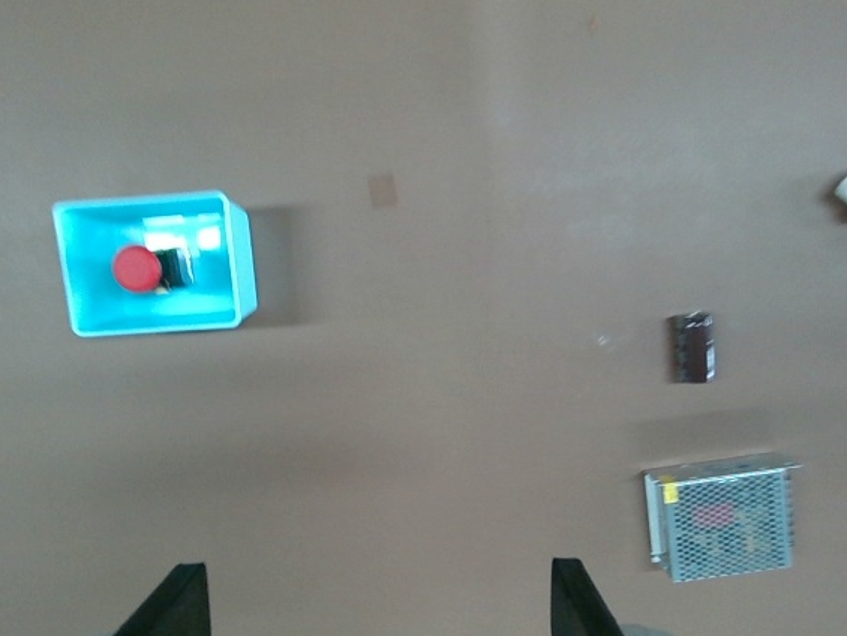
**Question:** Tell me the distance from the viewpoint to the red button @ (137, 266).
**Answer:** 46.6 cm

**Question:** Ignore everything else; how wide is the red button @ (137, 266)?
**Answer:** 3.8 cm

